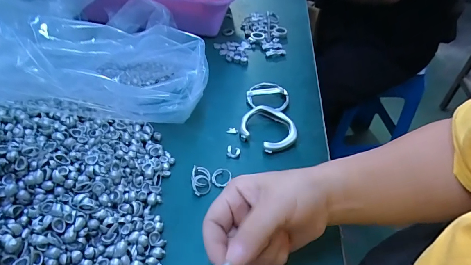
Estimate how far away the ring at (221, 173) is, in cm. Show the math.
Opposite edges: (211, 177), (231, 177)
Physical size ~ 2.3 cm
Size in pixels = 231 - 211 = 20 px
Focal length ~ 320 px
Depth = focal length * physical size / size in pixels = 320 * 2.3 / 20 = 36.8 cm
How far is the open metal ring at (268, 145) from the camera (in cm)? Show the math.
Opposite edges: (243, 116), (294, 143)
Physical size ~ 7.3 cm
Size in pixels = sqrt((294 - 243)**2 + (143 - 116)**2) = 58 px
Depth = focal length * physical size / size in pixels = 320 * 7.3 / 58 = 40.3 cm
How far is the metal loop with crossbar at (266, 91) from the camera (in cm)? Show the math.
Opposite edges: (246, 93), (289, 98)
Physical size ~ 6.1 cm
Size in pixels = sqrt((289 - 246)**2 + (98 - 93)**2) = 43 px
Depth = focal length * physical size / size in pixels = 320 * 6.1 / 43 = 45.4 cm
